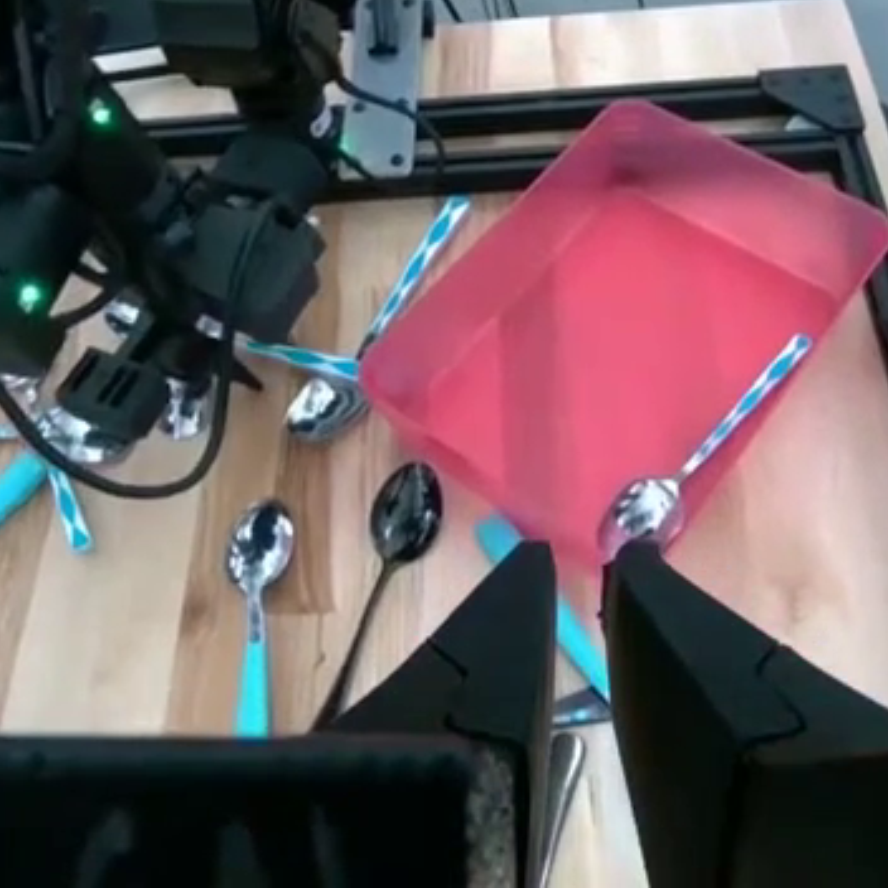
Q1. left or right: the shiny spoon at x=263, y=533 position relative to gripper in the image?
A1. left

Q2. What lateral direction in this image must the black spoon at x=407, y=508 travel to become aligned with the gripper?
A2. right

